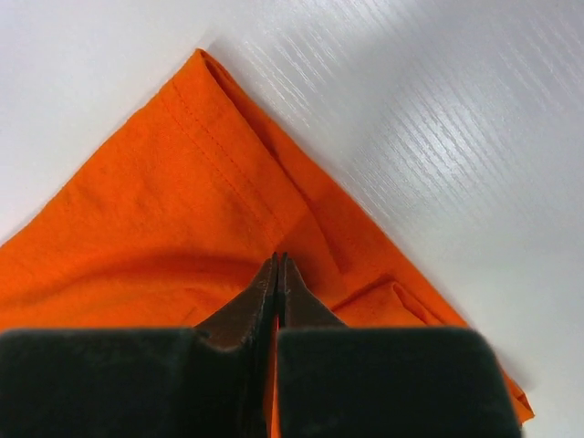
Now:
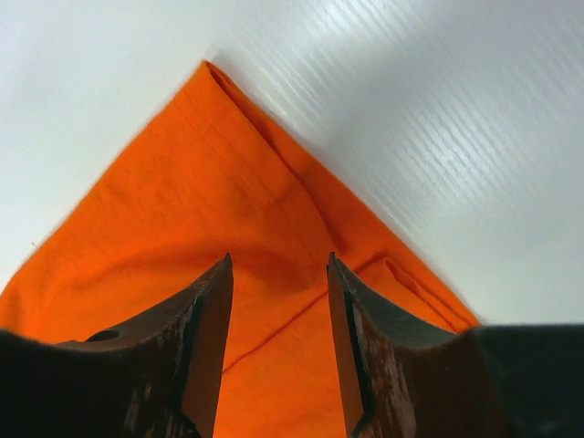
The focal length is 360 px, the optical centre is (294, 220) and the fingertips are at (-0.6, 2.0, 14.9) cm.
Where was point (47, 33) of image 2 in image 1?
out of view
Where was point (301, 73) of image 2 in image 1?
[302, 66]
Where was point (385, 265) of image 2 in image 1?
[392, 290]
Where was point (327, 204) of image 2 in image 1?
[329, 220]
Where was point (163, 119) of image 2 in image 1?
[146, 115]
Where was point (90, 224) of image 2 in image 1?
[56, 231]
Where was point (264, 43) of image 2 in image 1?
[262, 29]
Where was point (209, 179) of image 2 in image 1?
[197, 187]
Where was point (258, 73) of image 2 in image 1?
[258, 65]
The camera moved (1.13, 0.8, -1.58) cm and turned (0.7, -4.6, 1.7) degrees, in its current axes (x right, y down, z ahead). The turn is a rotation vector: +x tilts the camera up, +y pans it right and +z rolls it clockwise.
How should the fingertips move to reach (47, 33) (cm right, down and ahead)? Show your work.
In image 1: out of view, so can't triangulate
Estimated depth ≈ 15.8 cm
Right of the camera ≈ -11.0 cm
Down from the camera ≈ -8.4 cm
From the fingertips = (right, down, depth) - fingertips = (-11.0, -8.4, 15.8) - (-0.6, 2.0, 14.9) = (-10.4, -10.4, 0.9) cm
Between the fingers? no
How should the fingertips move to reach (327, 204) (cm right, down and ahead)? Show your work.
In image 1: (329, 220)
Lens distortion: small
Corrected for the turn = (329, 220) rotated by (-0.7, 4.6, -1.7) degrees = (359, 223)
Shift in x = 359 - 327 = 32 px
Pixels from centre = 359 - 294 = 65 px
Depth = (focal length * move right - pixels from centre * move ahead) / shift = (360 * 1.13 - 65 * (-1.58)) / 32 = (406.8 - (-102.7)) / 32 = 509.5 / 32 = 15.9 cm
Right of the camera = (x - centre x) * depth / focal length = (327 - 294) * 15.9 / 360 = 1.5 cm
Down from the camera = (y - centre y) * depth / focal length = (204 - 220) * 15.9 / 360 = -0.7 cm
From the fingertips = (right, down, depth) - fingertips = (1.5, -0.7, 15.9) - (-0.6, 2.0, 14.9) = (2.1, -2.7, 1.0) cm
Between the fingers? no
